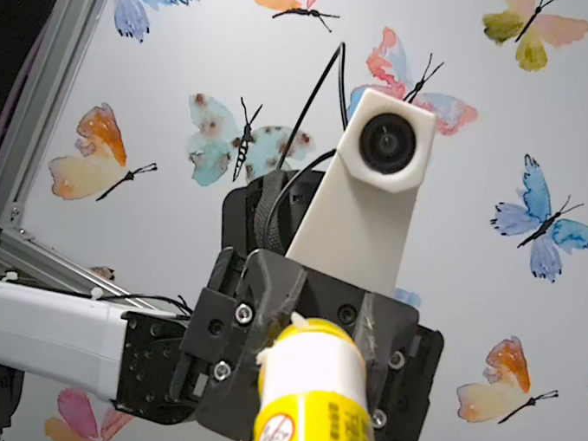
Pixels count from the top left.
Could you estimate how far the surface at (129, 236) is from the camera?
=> ~0.698 m
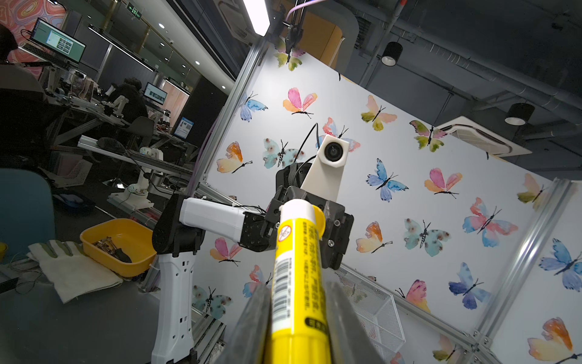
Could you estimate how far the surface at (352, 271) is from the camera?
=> ~0.663 m
